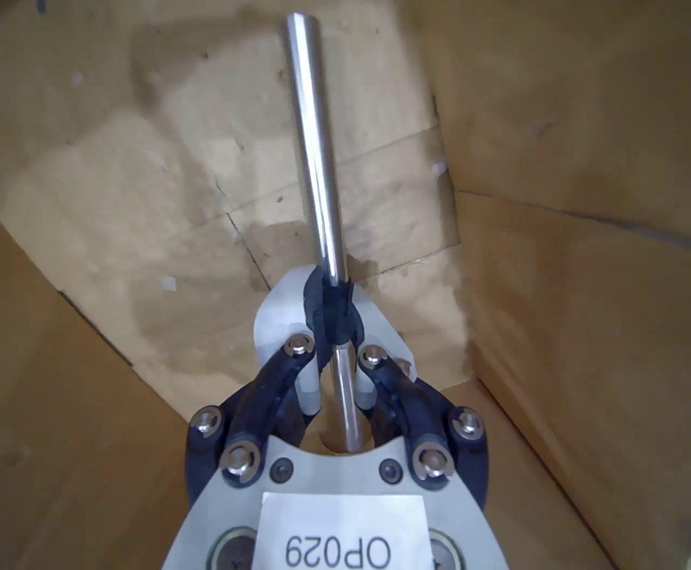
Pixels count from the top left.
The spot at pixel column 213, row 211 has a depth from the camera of 537mm.
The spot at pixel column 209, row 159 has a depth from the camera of 493mm.
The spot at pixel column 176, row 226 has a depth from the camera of 546mm.
